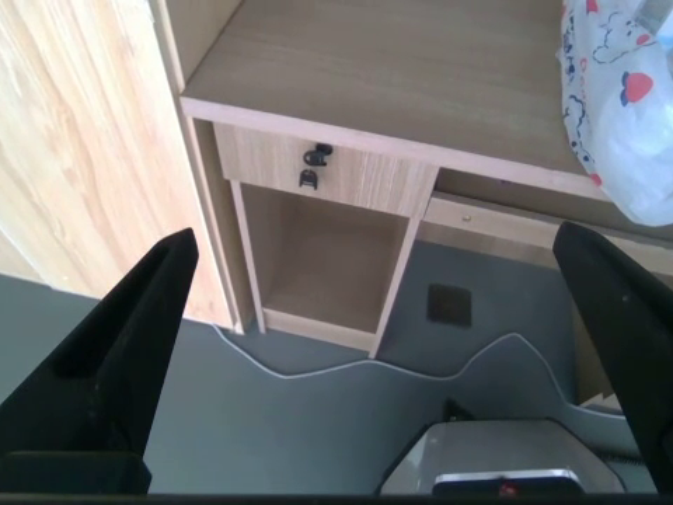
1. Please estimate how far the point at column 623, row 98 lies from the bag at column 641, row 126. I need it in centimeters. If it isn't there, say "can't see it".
About 3.2 cm
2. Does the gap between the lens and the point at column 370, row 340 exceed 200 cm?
No
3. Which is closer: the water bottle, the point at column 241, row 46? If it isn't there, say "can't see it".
can't see it
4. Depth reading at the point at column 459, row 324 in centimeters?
About 115.0 cm
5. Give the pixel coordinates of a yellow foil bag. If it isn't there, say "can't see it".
can't see it
